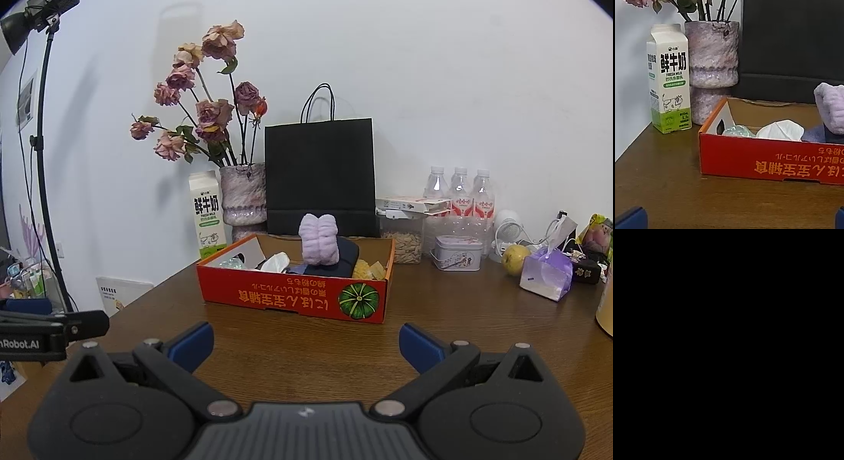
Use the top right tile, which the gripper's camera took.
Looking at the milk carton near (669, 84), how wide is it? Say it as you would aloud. nine centimetres
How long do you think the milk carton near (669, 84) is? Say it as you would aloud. twenty-three centimetres
